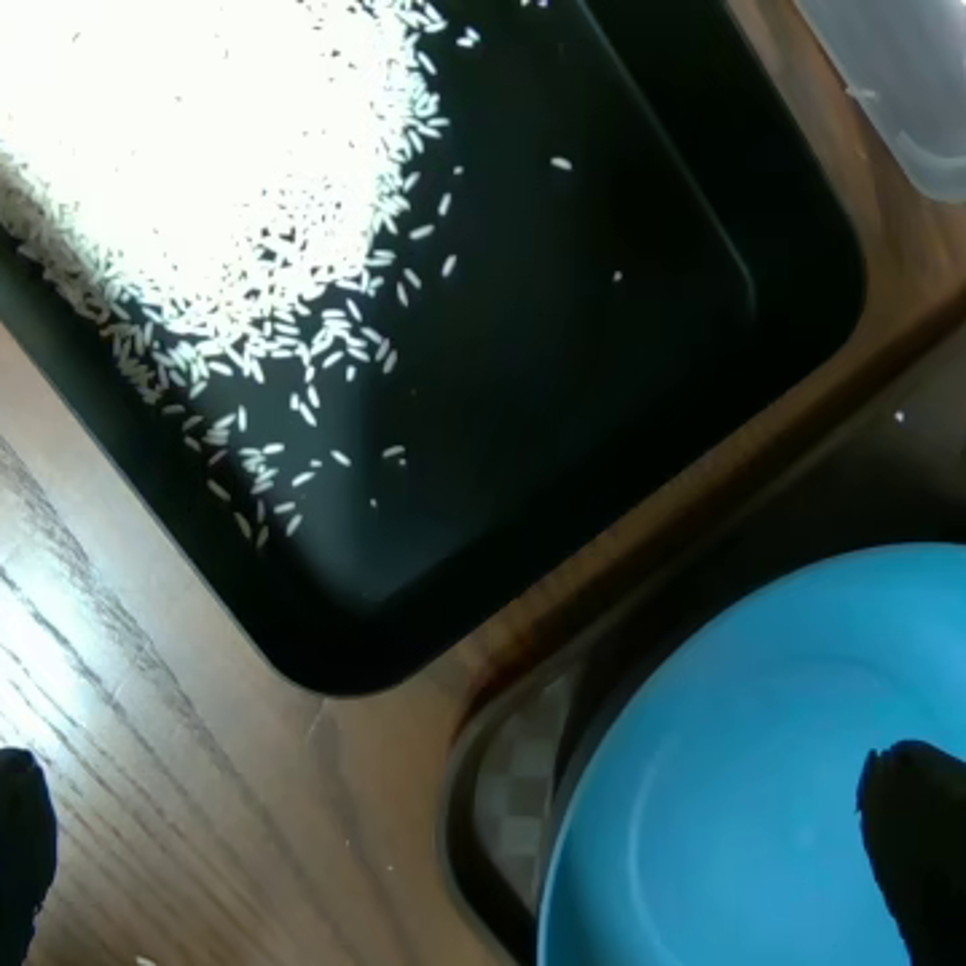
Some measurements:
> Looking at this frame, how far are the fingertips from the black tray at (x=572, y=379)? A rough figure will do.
~0.18 m
